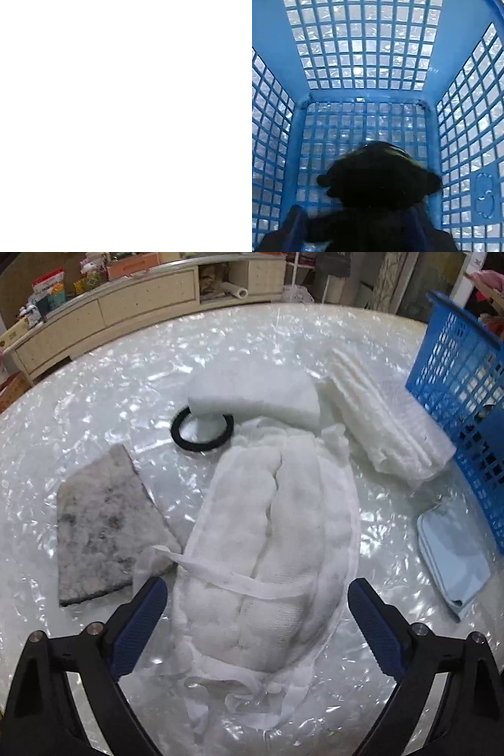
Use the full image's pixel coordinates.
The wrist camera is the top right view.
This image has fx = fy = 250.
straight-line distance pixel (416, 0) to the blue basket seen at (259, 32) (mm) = 113
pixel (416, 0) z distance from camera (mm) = 159
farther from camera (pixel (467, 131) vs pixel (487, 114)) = pixel (467, 131)
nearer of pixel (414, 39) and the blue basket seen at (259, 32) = blue basket seen at (259, 32)
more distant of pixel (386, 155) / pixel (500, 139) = pixel (386, 155)
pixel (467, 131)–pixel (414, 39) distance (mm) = 82
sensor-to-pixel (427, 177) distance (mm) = 160
